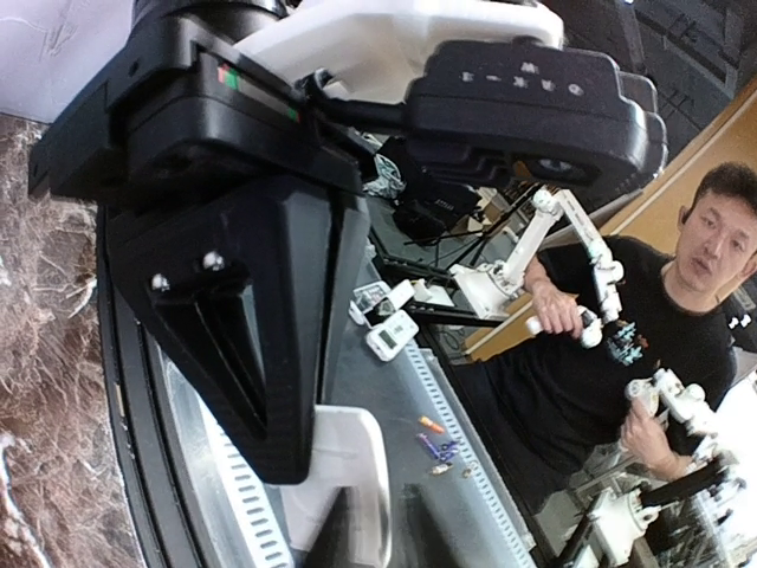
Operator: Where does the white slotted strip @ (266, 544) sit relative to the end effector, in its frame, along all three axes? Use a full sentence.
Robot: The fingertips will meet the white slotted strip @ (266, 544) after a gripper-frame move of 9.1 centimeters to the left, 23.8 centimeters down and 11.6 centimeters forward.
